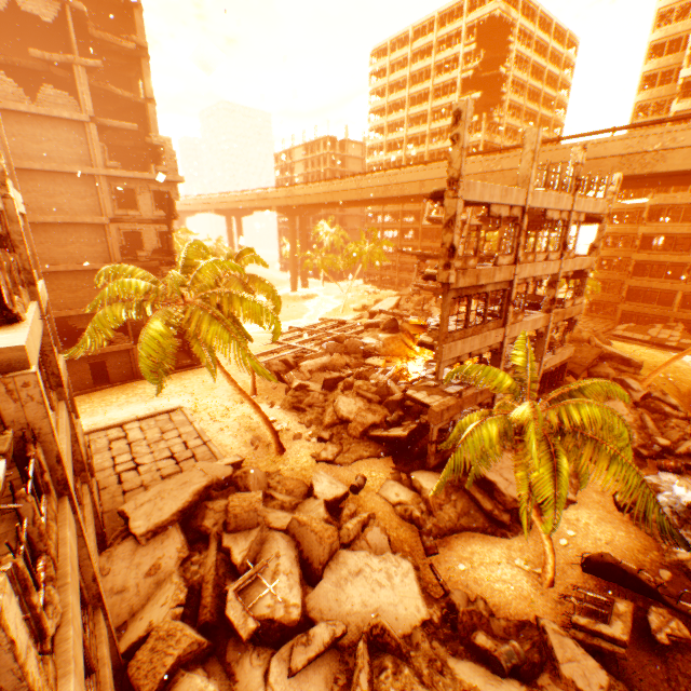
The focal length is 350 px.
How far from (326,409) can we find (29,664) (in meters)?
19.6

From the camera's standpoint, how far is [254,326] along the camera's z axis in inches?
2109

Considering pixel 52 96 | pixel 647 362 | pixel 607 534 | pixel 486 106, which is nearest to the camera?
pixel 607 534

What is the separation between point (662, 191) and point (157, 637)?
2154 inches

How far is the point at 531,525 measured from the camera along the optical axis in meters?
14.4

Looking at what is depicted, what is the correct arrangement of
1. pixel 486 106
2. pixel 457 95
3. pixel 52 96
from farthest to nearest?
pixel 486 106, pixel 457 95, pixel 52 96

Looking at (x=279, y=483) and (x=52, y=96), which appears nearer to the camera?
(x=279, y=483)

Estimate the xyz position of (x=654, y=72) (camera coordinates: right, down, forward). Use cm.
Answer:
(3592, -3166, 4012)

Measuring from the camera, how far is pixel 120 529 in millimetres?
13344

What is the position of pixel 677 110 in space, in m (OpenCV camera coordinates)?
(34.32, -24.28, 35.72)

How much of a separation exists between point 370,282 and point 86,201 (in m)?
55.3

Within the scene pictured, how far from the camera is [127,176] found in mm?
24375

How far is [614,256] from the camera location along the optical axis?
151 feet

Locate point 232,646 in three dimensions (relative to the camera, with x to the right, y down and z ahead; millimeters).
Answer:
(-2888, 7697, 8844)

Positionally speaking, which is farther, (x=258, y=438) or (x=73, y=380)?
(x=73, y=380)

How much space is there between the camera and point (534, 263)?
17.2m

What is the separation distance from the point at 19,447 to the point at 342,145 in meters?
86.3

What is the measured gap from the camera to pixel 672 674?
9.91 meters

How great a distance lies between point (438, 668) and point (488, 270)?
13.5 meters

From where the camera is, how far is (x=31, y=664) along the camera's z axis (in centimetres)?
254

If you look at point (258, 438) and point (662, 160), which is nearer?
point (258, 438)

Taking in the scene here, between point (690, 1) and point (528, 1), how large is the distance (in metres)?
19.4

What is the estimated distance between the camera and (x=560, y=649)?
9.52 m
